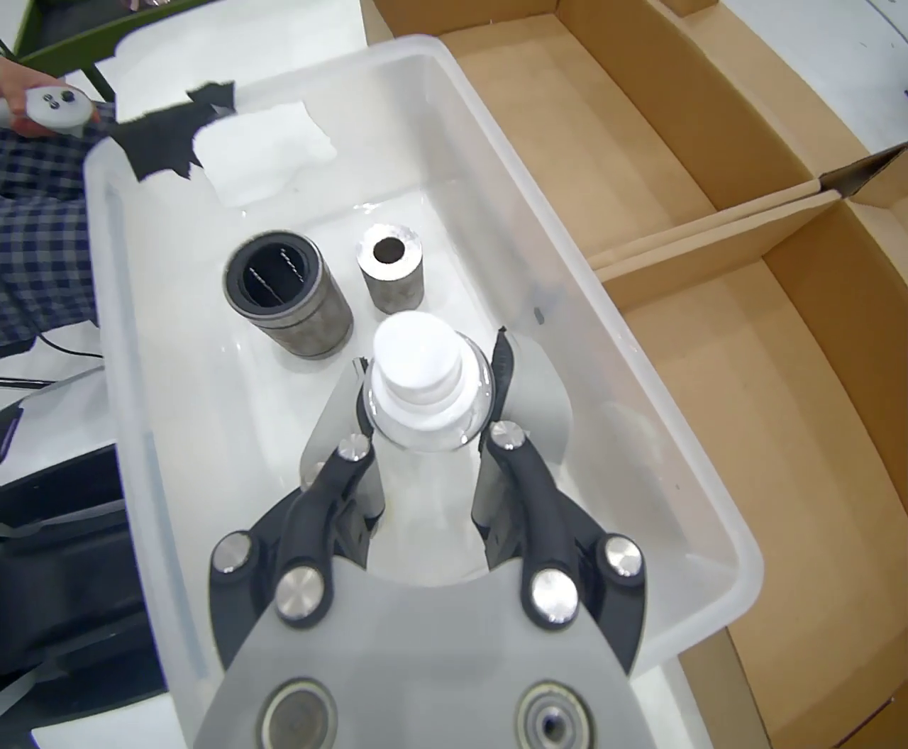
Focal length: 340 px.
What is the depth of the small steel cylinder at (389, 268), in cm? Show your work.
Actual span ~ 3.4 cm
Edges: (361, 270), (422, 267)
Span in pixels = sqrt((422 - 361)**2 + (270 - 267)**2) = 61 px
Depth = focal length * actual span / span in pixels = 340 * 3.4 / 61 = 19.0 cm
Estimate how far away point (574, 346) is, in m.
0.157
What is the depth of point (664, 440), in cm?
12.2
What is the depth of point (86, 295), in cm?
38.1
